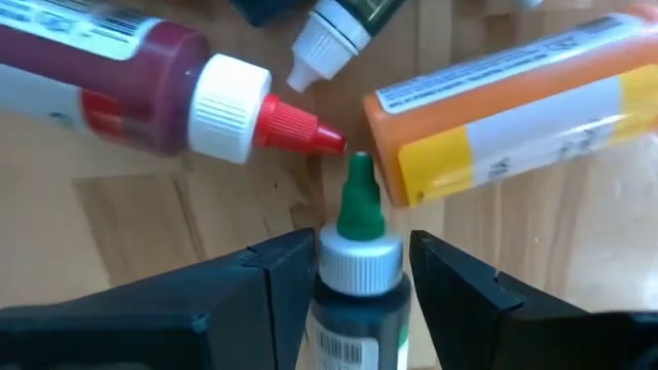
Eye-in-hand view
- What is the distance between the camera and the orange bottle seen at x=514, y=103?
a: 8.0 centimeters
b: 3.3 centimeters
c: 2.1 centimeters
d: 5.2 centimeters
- a: 8.0 centimeters
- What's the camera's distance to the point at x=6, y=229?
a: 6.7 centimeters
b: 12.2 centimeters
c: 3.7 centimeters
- b: 12.2 centimeters
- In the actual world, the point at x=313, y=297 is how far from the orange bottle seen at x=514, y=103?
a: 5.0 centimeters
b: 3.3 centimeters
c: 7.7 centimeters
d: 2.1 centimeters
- c: 7.7 centimeters
